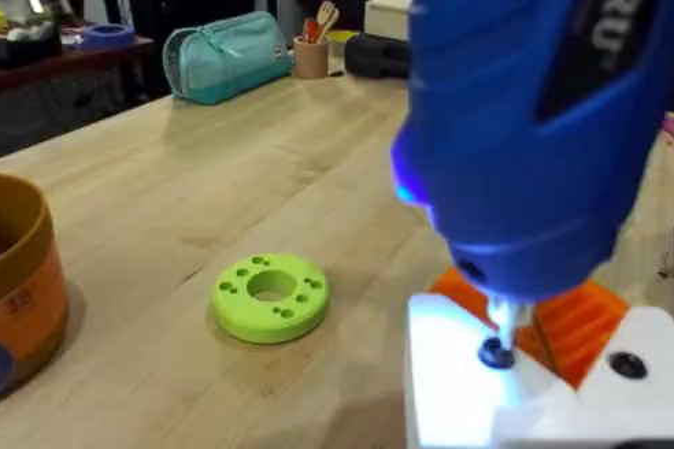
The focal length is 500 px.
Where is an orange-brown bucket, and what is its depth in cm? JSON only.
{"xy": [2, 286], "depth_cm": 28.0}
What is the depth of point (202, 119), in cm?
67.6
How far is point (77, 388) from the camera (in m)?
0.321
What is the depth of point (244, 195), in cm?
52.6
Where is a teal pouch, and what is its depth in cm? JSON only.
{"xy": [226, 54], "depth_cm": 72.5}
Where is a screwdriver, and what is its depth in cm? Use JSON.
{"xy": [541, 130], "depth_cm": 9.5}
